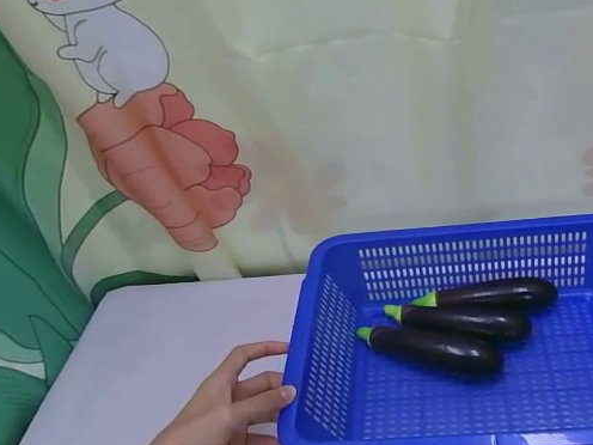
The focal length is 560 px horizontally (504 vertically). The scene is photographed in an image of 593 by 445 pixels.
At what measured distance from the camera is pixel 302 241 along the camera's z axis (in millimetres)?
754

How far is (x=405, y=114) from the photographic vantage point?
589mm

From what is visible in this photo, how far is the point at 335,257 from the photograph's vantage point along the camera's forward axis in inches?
24.32

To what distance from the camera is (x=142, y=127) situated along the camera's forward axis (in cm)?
63.1

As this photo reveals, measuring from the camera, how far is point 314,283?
58.9 cm

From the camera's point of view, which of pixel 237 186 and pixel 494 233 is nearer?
pixel 494 233

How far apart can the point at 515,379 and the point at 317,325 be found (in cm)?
21.2

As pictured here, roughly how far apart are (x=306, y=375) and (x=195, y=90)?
34.5 cm

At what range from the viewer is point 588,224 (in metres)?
0.55

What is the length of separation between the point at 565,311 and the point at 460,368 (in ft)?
0.47

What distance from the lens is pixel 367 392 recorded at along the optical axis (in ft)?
1.91

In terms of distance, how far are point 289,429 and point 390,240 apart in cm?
24.9

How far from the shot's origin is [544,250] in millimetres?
579

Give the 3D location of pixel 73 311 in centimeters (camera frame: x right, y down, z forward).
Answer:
(-27.1, 12.1, 77.4)

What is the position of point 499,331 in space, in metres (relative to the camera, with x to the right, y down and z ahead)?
(0.215, 0.130, 0.571)

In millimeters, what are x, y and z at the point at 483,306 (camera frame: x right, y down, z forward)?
(206, 105, 598)

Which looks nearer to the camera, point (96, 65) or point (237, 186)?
point (96, 65)

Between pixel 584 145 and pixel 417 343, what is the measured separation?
30.8cm

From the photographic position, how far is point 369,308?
25.47 inches

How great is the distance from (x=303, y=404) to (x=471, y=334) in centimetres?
20.1
